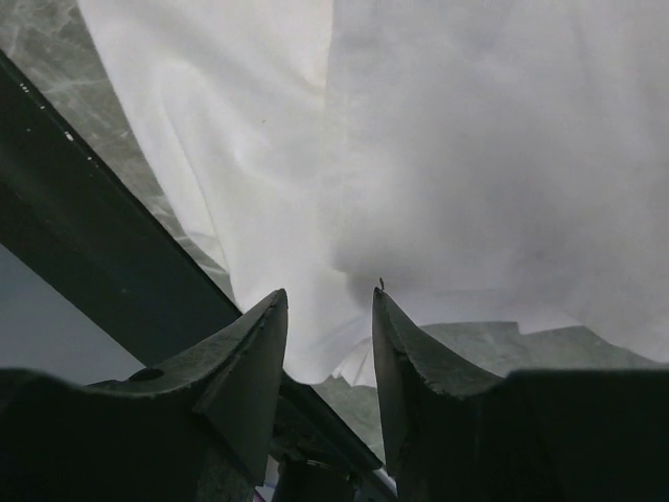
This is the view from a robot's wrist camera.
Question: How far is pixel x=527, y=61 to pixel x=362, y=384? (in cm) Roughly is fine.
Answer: 20 centimeters

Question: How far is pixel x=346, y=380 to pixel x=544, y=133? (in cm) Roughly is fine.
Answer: 18 centimeters

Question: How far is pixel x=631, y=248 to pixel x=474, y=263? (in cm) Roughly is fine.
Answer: 6 centimeters

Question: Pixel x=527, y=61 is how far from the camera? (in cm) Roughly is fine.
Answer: 14 centimeters

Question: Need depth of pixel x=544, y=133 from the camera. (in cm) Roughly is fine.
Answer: 15 centimeters

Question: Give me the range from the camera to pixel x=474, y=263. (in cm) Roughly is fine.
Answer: 18 centimeters

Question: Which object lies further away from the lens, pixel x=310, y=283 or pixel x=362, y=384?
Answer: Pixel x=362, y=384

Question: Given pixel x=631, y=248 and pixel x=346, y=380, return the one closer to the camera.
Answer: Pixel x=631, y=248

